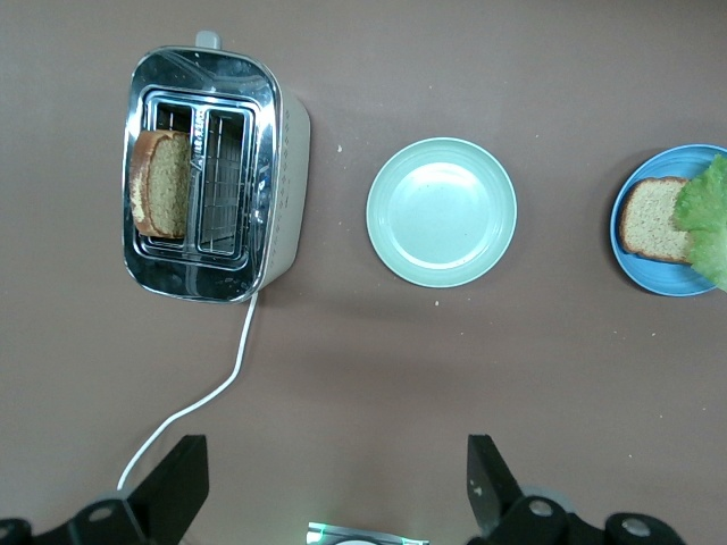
Which way should the gripper drift, right or left, to bump into the toaster?
Options: left | right
-> left
If you covered the half of the photo that doesn't show the toaster, which half would stay visible, right or left?
Options: right | left
-> left
